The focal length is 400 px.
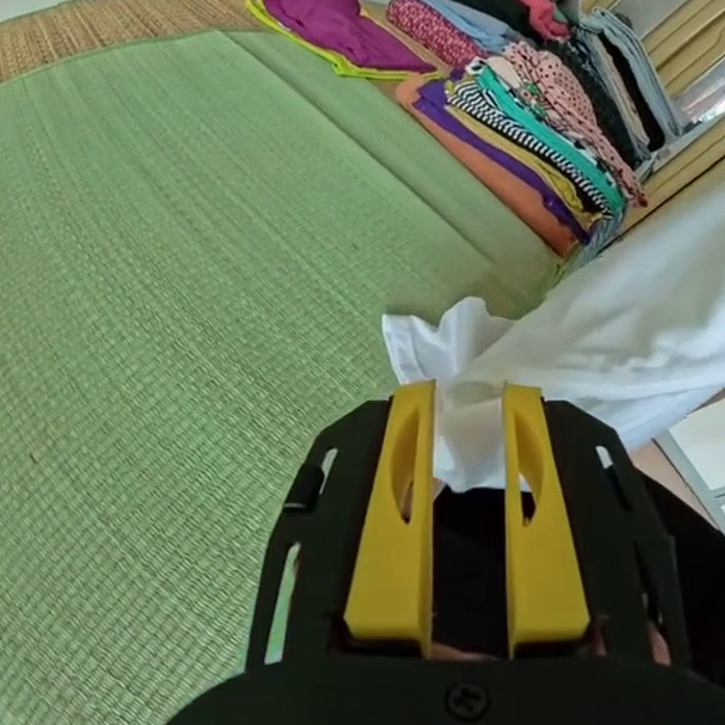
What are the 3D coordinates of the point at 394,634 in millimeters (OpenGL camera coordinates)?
(3, -45, -57)

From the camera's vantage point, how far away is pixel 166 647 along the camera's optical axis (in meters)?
0.196

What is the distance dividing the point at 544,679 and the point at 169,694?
0.255 metres

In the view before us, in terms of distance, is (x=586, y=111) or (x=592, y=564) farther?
(x=586, y=111)

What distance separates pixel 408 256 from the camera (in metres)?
0.442

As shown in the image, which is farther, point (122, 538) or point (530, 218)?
point (530, 218)

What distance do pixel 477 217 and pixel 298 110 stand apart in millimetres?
300

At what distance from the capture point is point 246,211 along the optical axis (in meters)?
0.386

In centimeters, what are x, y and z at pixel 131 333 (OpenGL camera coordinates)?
(-17.9, 2.5, -28.7)

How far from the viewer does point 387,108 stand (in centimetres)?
61.1

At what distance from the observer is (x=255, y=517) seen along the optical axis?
0.256 m

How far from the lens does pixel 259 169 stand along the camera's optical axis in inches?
16.63

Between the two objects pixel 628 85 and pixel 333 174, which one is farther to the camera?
pixel 628 85

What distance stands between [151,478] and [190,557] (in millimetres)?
57

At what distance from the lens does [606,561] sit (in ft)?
0.189

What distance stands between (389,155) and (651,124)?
679mm

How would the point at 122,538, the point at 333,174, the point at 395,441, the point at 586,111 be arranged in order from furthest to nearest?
the point at 586,111 > the point at 333,174 > the point at 122,538 > the point at 395,441

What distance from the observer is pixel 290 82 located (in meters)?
0.538

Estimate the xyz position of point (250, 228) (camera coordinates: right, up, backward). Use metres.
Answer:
(-0.112, 0.129, -0.378)

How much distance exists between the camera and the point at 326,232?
413 millimetres

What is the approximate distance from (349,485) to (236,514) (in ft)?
0.656

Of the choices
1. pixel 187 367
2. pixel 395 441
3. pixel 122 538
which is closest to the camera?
pixel 395 441
